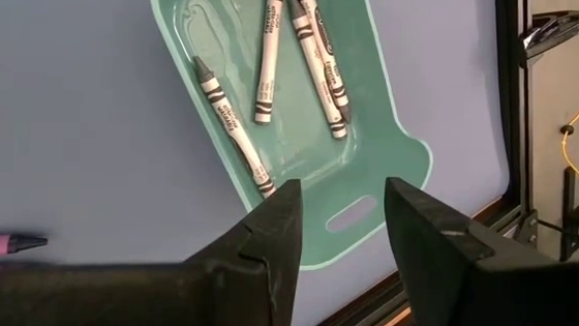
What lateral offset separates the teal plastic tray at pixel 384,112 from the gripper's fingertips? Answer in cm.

3.3 to the right

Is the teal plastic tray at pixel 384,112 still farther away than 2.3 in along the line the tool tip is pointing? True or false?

true

